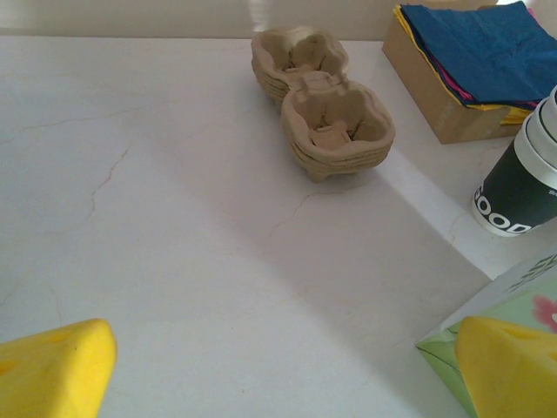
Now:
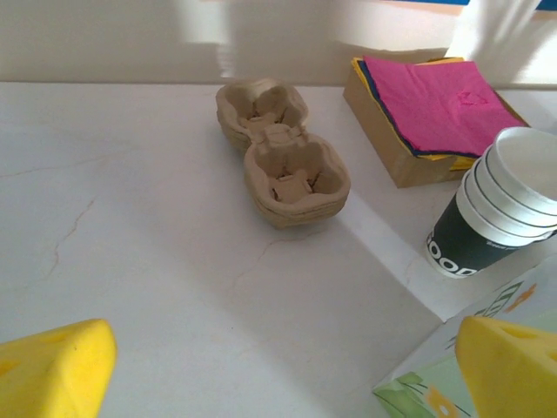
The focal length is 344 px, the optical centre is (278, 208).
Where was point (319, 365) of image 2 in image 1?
[360, 317]
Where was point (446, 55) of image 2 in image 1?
[497, 3]
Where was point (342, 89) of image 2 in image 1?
[381, 43]
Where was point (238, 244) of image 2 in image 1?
[274, 196]
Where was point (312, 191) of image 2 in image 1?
[353, 140]
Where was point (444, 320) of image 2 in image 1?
[492, 278]
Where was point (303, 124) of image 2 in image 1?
[343, 71]
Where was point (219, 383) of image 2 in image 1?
[257, 330]
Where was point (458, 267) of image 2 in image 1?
[510, 223]
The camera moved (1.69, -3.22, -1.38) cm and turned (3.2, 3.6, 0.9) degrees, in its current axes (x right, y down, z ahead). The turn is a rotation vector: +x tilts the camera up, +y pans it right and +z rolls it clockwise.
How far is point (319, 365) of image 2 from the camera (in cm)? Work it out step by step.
In image 1: (360, 317)
Lens distortion: small
With the camera's turn undone = (360, 317) rotated by (-3.2, -3.6, -0.9) degrees = (341, 336)
Shift in y = 336 - 365 = -29 px
Pixels from centre = 336 - 208 = 128 px
Depth = (focal length · move down - pixels from centre · move ahead) / shift = (344 · (-3.22) - 128 · (-1.38)) / (-29) = (-1107.68 - (-176.64)) / (-29) = -931.04 / (-29) = 32.1 cm
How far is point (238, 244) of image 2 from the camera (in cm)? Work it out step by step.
In image 1: (274, 196)
Lens distortion: small
With the camera's turn undone = (274, 196) rotated by (-3.2, -3.6, -0.9) degrees = (252, 215)
Shift in y = 215 - 244 = -29 px
Pixels from centre = 215 - 208 = 7 px
Depth = (focal length · move down - pixels from centre · move ahead) / shift = (344 · (-3.22) - 7 · (-1.38)) / (-29) = (-1107.68 - (-9.66)) / (-29) = -1098.02 / (-29) = 37.9 cm
